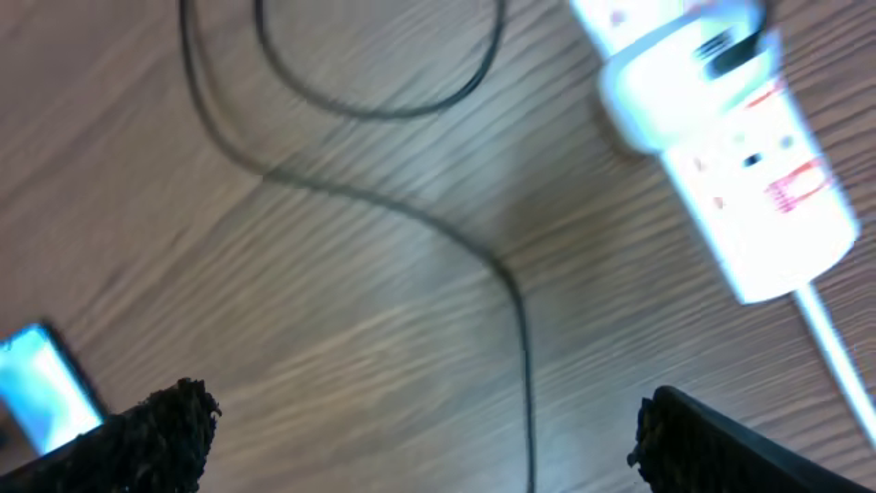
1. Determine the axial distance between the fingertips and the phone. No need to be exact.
The approach-axis offset between the TCP and the phone is 8 inches.
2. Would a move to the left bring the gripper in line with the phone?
Yes
